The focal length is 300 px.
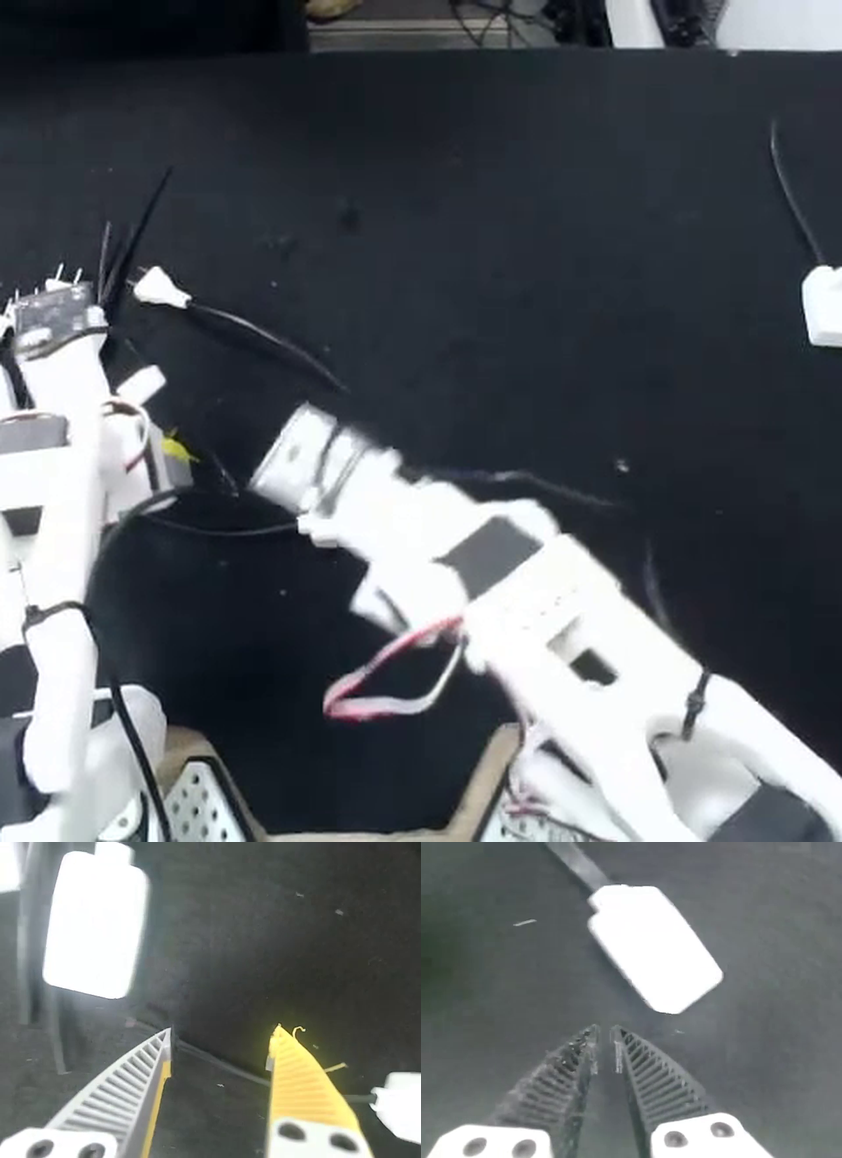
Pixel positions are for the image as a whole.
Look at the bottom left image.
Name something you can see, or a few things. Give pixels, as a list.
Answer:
- thin black cord [217, 1064]

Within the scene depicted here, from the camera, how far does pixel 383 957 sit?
0.140 metres

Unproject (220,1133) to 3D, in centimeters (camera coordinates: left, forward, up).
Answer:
(-0.9, 15.7, -7.2)

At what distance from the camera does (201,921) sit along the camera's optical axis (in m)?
0.132

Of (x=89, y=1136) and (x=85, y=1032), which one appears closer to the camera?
(x=89, y=1136)

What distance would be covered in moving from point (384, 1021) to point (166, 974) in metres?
0.109

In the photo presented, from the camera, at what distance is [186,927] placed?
0.435 ft

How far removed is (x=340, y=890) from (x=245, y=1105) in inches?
4.40

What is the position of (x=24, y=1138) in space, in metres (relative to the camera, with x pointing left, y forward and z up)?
(0.042, 0.070, -0.033)

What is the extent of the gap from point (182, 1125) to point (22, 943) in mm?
115

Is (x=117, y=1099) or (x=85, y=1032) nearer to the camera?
(x=117, y=1099)

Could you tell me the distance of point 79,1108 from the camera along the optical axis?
0.084 m

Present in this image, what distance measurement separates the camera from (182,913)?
0.431 feet

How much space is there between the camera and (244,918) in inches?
5.24

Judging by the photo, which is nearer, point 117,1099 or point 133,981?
point 117,1099

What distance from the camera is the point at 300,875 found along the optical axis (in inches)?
5.14

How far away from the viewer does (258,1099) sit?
154mm

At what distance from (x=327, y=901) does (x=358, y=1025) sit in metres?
0.062
